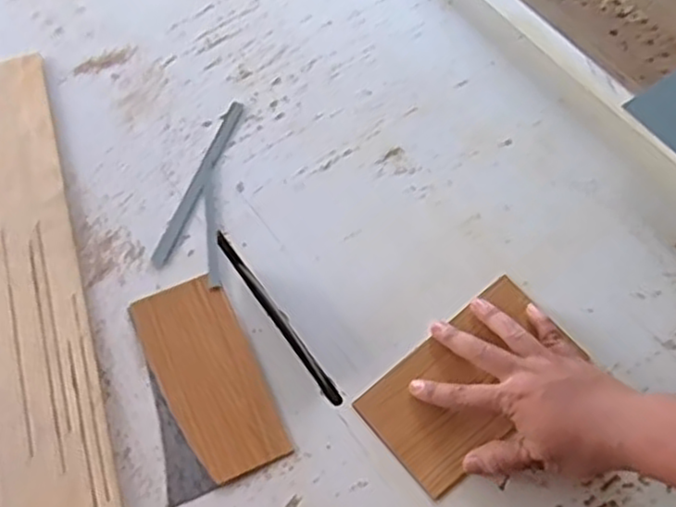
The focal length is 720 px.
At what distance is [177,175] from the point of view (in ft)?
2.338

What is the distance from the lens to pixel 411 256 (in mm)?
670

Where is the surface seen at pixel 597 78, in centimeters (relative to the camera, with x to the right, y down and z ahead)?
(25.9, -17.5, 71.7)

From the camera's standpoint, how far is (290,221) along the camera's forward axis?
685 mm

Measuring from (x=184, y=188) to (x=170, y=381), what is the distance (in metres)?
0.195

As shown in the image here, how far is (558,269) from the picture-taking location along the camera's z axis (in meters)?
0.652

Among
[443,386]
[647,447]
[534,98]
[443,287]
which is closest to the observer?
[647,447]

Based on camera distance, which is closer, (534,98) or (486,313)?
(486,313)

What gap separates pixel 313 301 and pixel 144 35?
36.5cm

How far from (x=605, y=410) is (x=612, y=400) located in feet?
0.037

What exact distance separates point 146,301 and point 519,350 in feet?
1.087

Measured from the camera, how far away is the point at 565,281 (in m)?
0.648

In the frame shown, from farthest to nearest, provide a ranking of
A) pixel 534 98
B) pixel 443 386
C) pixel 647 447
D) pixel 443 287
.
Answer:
pixel 534 98 → pixel 443 287 → pixel 443 386 → pixel 647 447

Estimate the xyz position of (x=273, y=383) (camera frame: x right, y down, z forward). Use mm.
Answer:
(-55, 112, 620)

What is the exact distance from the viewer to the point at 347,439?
59.6 cm

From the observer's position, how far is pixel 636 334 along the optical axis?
627mm

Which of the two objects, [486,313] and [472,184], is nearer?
[486,313]

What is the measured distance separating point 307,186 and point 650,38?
1.267 feet

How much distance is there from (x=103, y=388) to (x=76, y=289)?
0.100 meters

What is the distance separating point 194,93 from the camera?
75.3cm

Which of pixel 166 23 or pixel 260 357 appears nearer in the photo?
pixel 260 357

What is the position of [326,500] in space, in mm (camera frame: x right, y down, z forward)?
(-9, 198, 576)

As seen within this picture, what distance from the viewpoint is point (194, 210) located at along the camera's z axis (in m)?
0.696
